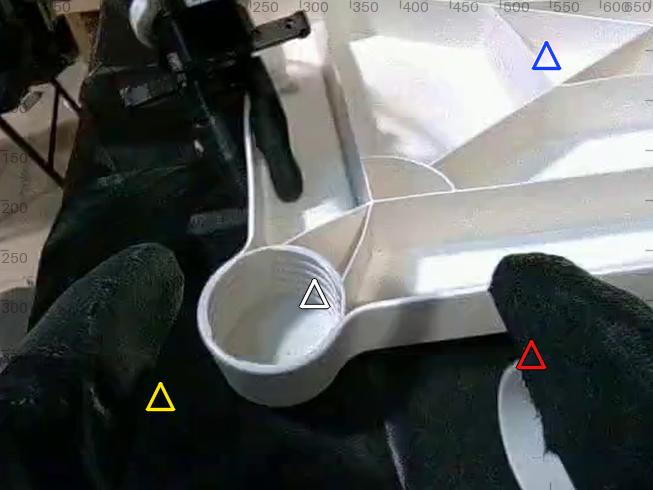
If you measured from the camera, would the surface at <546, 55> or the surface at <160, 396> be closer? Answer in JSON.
{"estimate": "surface at <160, 396>"}
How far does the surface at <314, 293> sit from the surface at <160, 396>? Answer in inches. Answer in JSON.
{"estimate_in": 2.9}
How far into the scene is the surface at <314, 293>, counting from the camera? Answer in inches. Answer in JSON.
{"estimate_in": 8.2}
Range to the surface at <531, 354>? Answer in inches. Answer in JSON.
{"estimate_in": 3.3}
